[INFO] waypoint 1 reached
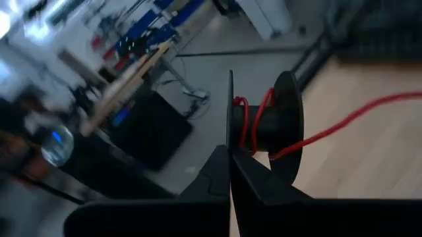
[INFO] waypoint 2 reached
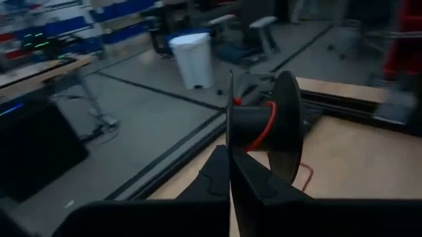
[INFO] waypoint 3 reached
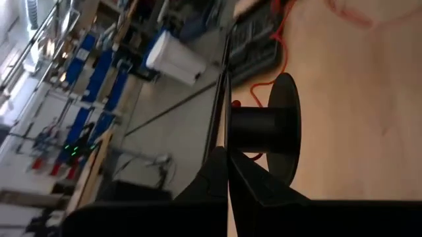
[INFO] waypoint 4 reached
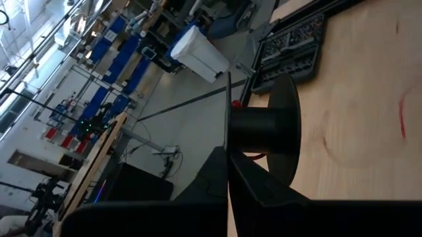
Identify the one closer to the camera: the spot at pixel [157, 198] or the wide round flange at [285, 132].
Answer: The wide round flange at [285, 132].
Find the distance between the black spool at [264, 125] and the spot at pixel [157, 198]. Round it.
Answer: 214 cm.
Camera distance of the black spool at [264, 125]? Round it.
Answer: 13 cm.
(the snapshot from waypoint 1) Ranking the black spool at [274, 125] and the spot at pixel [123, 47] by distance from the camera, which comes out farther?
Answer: The spot at pixel [123, 47].
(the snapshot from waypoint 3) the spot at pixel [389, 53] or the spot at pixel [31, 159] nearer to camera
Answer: The spot at pixel [389, 53].
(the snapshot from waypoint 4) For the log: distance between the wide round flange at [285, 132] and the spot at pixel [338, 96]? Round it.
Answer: 29 cm.
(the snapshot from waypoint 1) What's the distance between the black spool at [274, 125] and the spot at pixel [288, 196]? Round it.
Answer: 7 cm.
